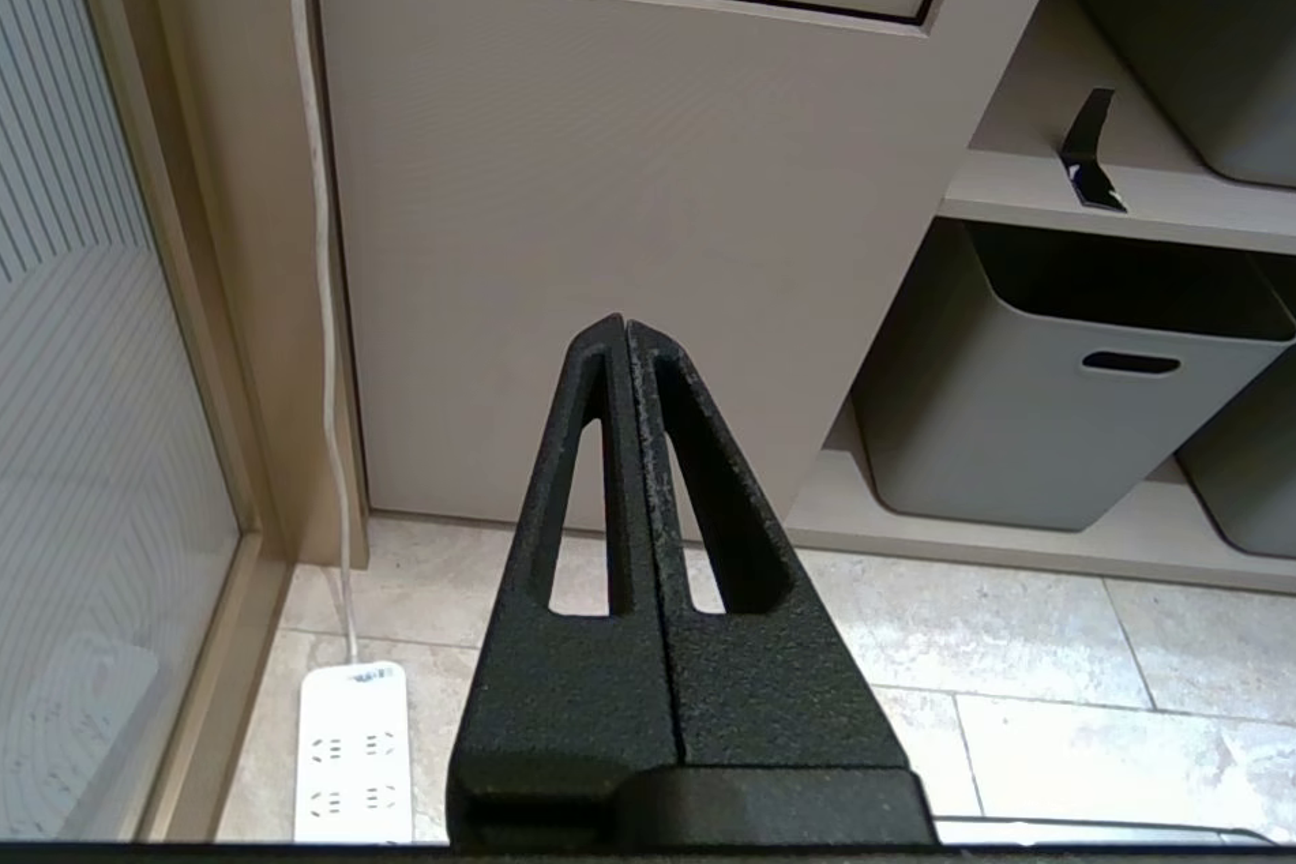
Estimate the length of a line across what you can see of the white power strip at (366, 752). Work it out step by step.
Physical span ≈ 9.0 cm
Edge pixels: (299, 752), (409, 752)
Apparent span = 409 - 299 = 110 px
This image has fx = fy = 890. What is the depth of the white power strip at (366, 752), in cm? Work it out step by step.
Distance = focal length * physical span / apparent span = 890 * 9.0 / 110 = 72.8 cm
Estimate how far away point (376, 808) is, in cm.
69.7
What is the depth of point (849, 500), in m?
0.921
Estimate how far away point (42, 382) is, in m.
0.412
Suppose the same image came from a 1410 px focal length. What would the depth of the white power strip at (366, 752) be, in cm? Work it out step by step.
Distance = focal length * physical span / apparent span = 1410 * 9.0 / 110 = 115.4 cm
